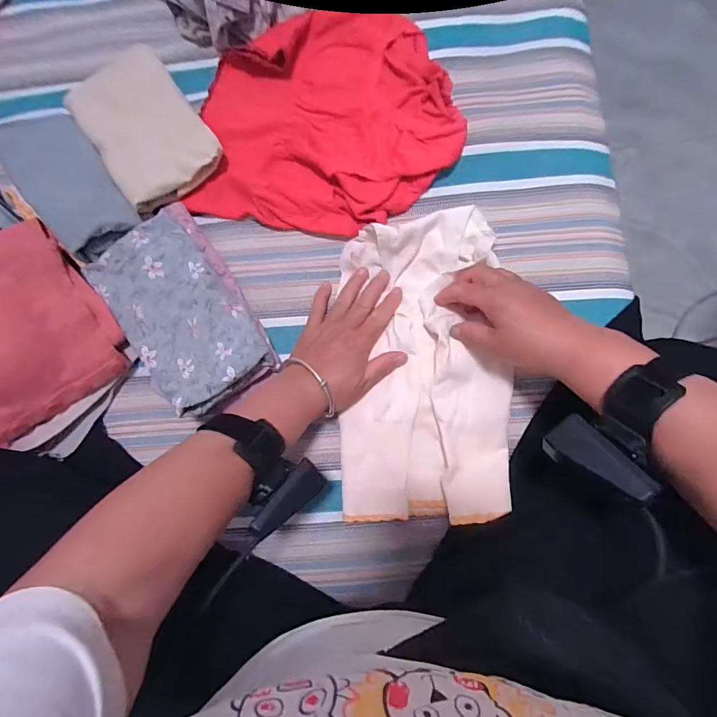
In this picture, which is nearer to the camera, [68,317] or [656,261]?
[68,317]

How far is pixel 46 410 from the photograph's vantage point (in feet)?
1.385

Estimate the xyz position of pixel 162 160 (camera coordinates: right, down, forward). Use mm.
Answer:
(-210, -212, 446)

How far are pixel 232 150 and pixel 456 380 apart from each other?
352 millimetres

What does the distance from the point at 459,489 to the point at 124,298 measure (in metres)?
0.384

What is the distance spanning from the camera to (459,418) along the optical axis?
0.409 metres

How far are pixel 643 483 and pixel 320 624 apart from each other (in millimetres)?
245

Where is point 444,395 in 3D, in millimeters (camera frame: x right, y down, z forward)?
(84, 36, 410)

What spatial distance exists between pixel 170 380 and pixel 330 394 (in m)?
0.159

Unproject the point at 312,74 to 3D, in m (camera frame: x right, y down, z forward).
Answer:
(-0.054, -0.336, 0.493)

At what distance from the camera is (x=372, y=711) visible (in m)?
0.174

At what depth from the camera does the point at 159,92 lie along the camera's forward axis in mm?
478

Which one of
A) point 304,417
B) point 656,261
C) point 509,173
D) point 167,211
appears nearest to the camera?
point 304,417

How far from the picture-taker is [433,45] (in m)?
0.499

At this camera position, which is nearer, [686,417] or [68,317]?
[686,417]

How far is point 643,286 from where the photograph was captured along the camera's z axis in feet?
2.994

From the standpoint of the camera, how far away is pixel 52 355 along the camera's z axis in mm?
415

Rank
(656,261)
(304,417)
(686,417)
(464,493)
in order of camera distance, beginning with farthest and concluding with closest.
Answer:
1. (656,261)
2. (464,493)
3. (304,417)
4. (686,417)

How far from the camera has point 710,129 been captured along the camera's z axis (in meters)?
1.019

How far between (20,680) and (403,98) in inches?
21.69

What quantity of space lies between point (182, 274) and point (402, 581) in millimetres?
388

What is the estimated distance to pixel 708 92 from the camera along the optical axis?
1010 mm

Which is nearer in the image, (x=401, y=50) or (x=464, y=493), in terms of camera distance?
(x=464, y=493)
